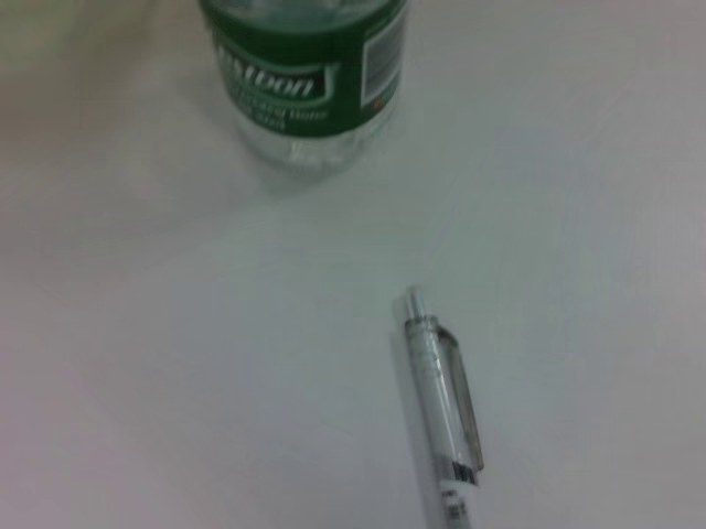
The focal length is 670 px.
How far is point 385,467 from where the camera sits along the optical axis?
208 millimetres

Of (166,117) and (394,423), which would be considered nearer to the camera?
(394,423)

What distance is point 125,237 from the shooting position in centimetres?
23.1

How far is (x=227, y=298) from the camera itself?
0.22 m

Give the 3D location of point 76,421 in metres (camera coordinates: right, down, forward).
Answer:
(-0.084, 0.048, 0.212)

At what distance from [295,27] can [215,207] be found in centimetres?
8.8

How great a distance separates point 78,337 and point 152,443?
0.141 ft

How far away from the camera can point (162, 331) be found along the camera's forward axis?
221 millimetres

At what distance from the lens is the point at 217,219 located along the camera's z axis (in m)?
0.23

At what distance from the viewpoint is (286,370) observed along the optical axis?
0.22 meters

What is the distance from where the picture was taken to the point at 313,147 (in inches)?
8.42

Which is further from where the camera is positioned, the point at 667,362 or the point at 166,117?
the point at 166,117

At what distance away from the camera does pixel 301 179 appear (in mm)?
238

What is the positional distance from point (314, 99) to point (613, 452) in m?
0.14

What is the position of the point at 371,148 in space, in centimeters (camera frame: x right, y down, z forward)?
(0.9, -4.3, 24.1)

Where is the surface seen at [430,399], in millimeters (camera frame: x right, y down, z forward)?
(27, 42, 212)

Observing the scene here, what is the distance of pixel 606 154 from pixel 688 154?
29mm

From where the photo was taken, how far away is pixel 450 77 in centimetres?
25.1

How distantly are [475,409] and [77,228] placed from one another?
0.480 feet

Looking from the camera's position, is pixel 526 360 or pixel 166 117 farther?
pixel 166 117

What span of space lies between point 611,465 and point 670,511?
0.069 ft
